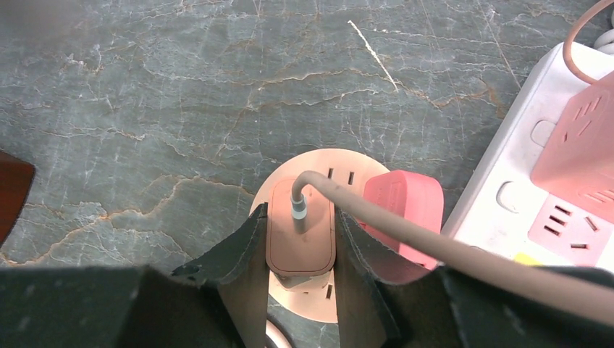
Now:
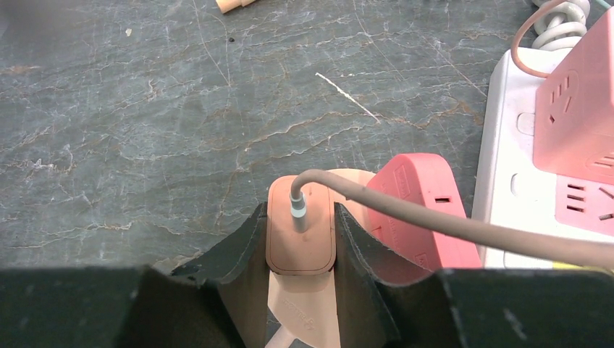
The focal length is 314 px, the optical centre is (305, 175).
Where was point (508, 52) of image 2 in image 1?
[560, 45]
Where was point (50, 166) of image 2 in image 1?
[80, 63]
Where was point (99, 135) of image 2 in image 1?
[127, 41]
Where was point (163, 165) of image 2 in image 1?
[180, 86]
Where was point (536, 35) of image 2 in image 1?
[609, 27]
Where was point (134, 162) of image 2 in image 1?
[155, 77]
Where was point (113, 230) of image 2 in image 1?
[128, 138]
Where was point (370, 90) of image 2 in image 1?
[399, 53]
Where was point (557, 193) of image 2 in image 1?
[540, 211]
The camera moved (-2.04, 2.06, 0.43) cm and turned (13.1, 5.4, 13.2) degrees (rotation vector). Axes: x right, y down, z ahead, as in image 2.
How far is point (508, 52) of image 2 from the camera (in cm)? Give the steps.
Same point in image 1: (560, 45)
Lens distortion: small
With the camera's turn undone = (560, 45) rotated by (-13.1, -5.4, -13.2) degrees = (474, 85)
Disparity in x = 474 - 508 = -34 px
Pixels from centre = 474 - 305 = 169 px
Depth = (focal length * move right - pixels from centre * move ahead) / disparity = (314 * (-2.04) - 169 * 0.43) / (-34) = (-640.56 - 72.67) / (-34) = -713.23 / (-34) = 21.0 cm
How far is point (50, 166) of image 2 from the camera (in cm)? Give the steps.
Same point in image 1: (80, 63)
Lens distortion: small
With the camera's turn undone = (80, 63) rotated by (-13.1, -5.4, -13.2) degrees = (29, 192)
Disparity in y = 192 - 166 = 26 px
Pixels from centre = 192 - 175 = 17 px
Depth = (focal length * move down - pixels from centre * move ahead) / disparity = (314 * 2.06 - 17 * 0.43) / 26 = (646.84 - 7.31) / 26 = 639.53 / 26 = 24.6 cm
